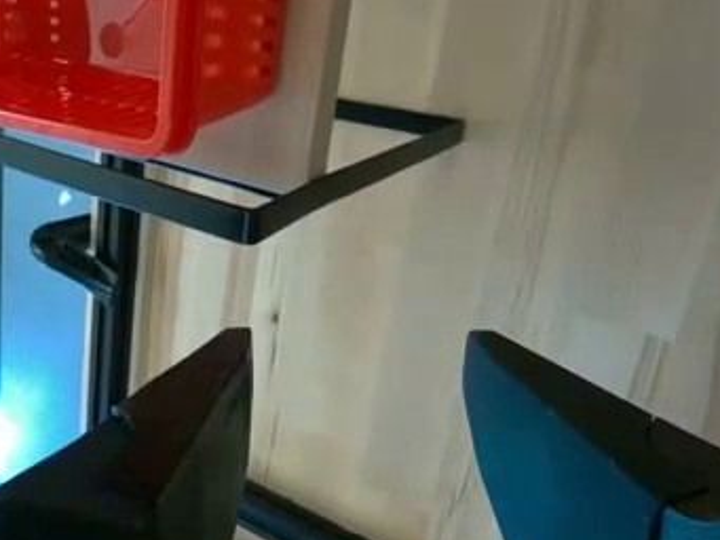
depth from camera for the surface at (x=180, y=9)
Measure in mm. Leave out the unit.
145
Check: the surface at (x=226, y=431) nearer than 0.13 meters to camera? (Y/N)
Y
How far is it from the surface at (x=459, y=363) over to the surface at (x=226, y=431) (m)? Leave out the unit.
0.298
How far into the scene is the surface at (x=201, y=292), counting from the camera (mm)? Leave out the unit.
437
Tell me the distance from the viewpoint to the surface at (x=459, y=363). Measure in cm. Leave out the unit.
37.0
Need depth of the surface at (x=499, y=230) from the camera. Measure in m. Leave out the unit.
0.344
